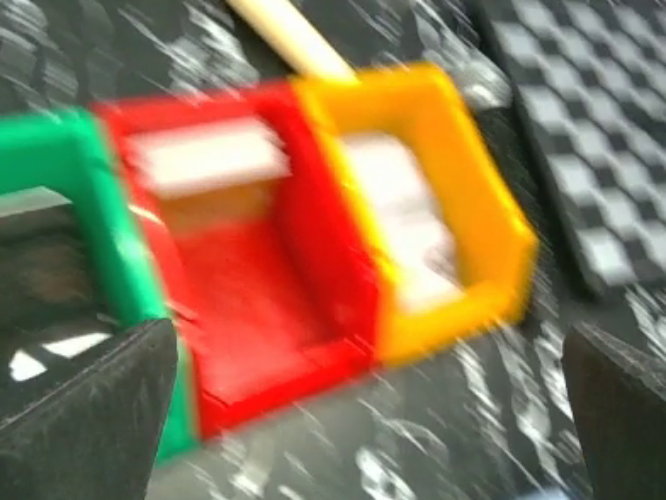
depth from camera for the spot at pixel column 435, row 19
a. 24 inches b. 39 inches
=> a
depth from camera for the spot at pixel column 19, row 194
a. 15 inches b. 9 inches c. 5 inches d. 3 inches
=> a
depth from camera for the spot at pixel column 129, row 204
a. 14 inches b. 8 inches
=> a
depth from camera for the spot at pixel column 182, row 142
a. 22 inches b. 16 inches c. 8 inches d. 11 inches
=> b
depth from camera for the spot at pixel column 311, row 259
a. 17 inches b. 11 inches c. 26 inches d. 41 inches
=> a
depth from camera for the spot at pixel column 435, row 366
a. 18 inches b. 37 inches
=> a
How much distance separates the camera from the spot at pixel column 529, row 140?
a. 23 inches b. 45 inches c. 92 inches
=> a
